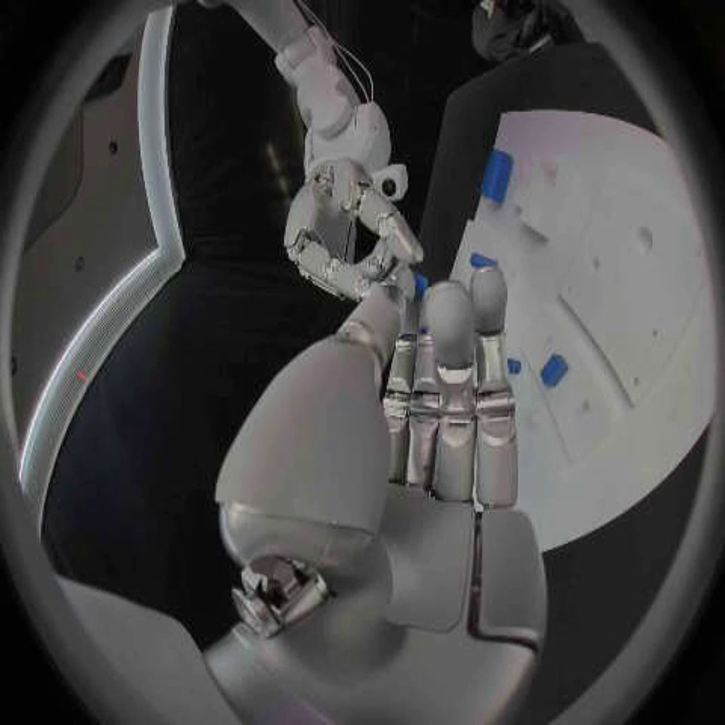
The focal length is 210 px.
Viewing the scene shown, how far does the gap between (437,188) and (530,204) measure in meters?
0.441

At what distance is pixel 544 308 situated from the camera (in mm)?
165

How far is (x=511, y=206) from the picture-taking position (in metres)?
0.209

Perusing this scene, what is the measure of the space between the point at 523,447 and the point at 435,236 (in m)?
0.497

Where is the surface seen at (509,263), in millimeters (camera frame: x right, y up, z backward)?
(194, 106, -221)

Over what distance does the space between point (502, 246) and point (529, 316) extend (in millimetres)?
102

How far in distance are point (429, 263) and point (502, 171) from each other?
0.359 m

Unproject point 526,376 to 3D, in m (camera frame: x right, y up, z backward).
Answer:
(0.185, -0.013, -0.191)

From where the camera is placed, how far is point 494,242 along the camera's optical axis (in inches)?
9.94

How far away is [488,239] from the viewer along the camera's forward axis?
267mm

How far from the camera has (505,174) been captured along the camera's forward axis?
7.86 inches

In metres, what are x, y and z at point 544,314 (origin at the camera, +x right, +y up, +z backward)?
(0.190, 0.040, -0.165)

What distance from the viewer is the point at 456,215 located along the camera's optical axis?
39.2 cm

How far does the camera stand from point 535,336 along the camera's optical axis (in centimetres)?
17.7

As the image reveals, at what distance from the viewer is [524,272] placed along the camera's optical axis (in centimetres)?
19.4

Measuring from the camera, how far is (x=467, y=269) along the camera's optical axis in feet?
1.062
